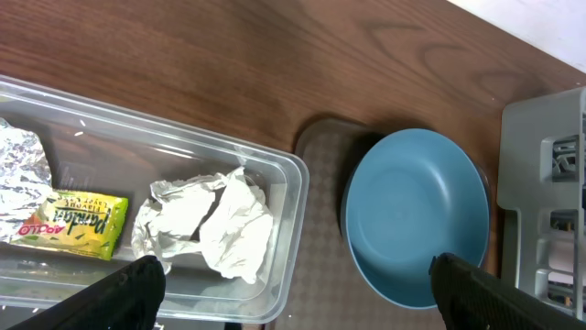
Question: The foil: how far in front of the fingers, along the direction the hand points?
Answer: approx. 15.0 centimetres

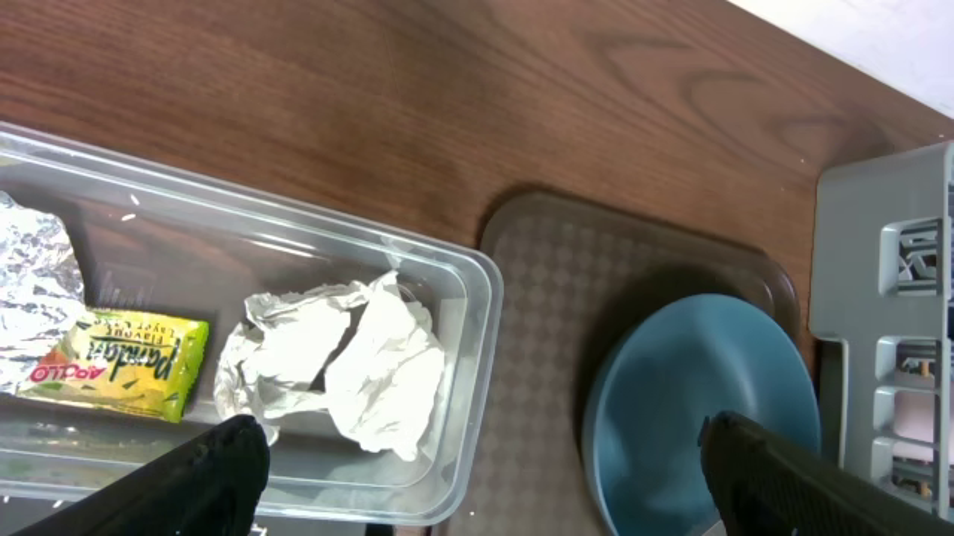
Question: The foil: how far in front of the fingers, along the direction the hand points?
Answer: approx. 15.0 centimetres

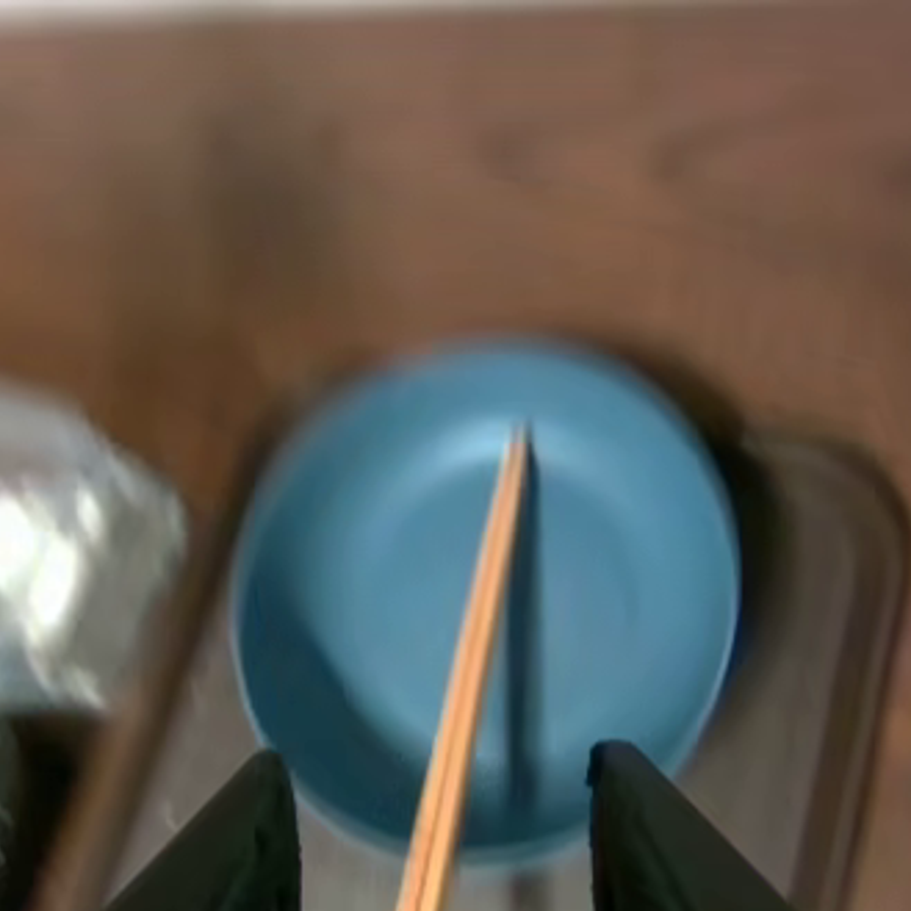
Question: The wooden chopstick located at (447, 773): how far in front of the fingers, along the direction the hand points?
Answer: approx. 17.8 centimetres

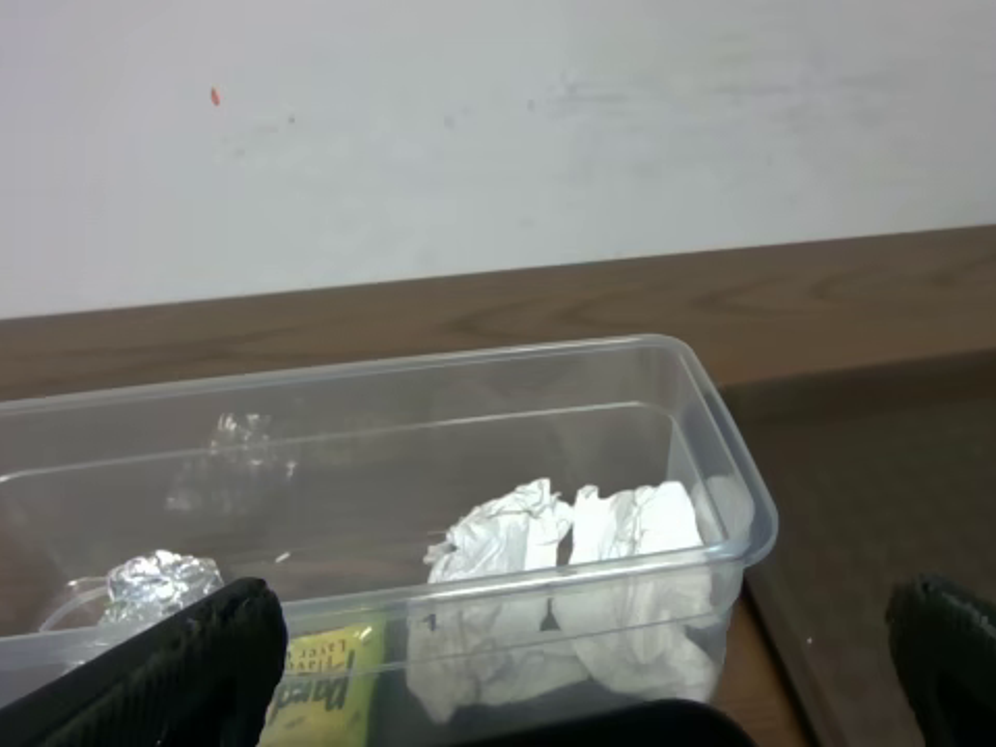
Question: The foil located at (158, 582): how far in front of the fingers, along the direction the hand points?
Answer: approx. 15.6 centimetres

